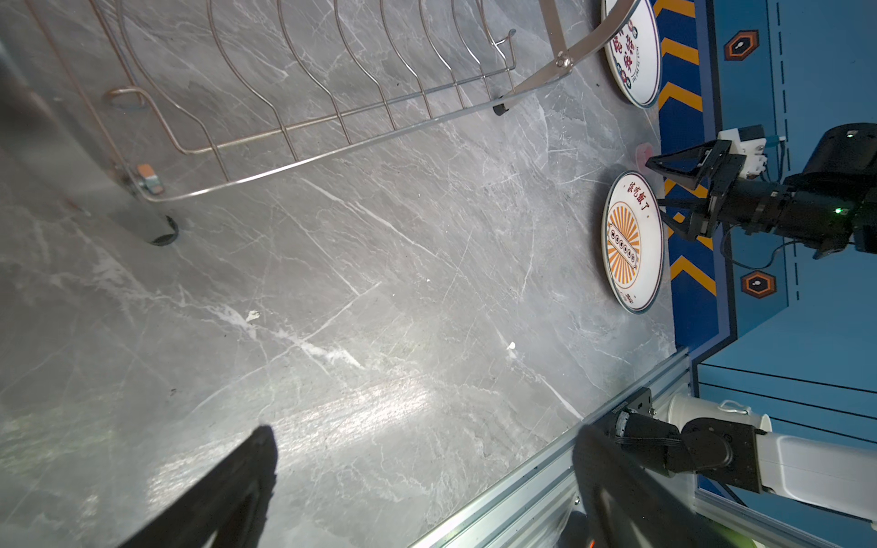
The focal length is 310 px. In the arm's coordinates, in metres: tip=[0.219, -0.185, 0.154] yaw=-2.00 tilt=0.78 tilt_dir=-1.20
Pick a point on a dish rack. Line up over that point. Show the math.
Dish rack: at (409, 111)
Going straight down, the gripper lands at: (305, 360)
Error right in the picture ~ 0.081 m
Error up in the picture ~ 0.189 m
Picture right, in the arm's axes = (cos(yaw), sin(yaw)) = (cos(-2.00), sin(-2.00)) = (-0.416, -0.909)
Picture up, in the arm's axes = (-sin(yaw), cos(yaw)) = (0.909, -0.416)
Move = error right * picture right + error up * picture up = 0.081 * (-0.416, -0.909) + 0.189 * (0.909, -0.416) = (0.138, -0.152) m
Target = tip + move = (0.219, -0.185) + (0.138, -0.152) = (0.357, -0.337) m
Length of the move = sqrt(0.138**2 + (-0.152)**2) = 0.205 m
Lined up before the move (within 0.02 m)? 0.205 >= 0.02, so no
